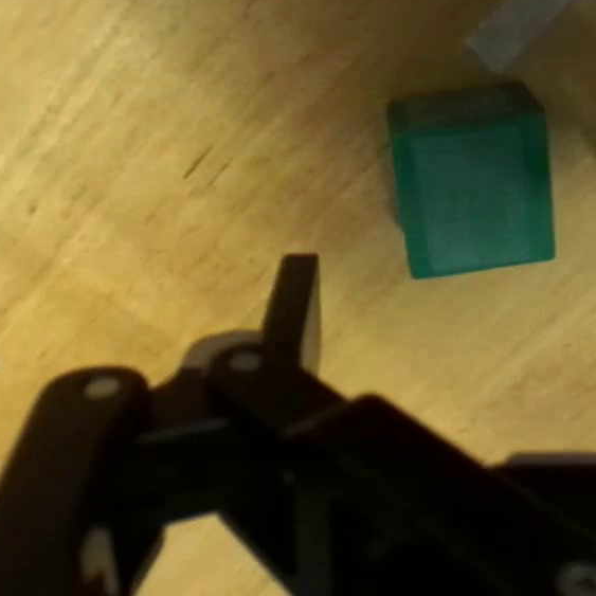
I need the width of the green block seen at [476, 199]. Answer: About 3.7 cm.
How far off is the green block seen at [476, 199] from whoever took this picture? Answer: About 18.7 cm.
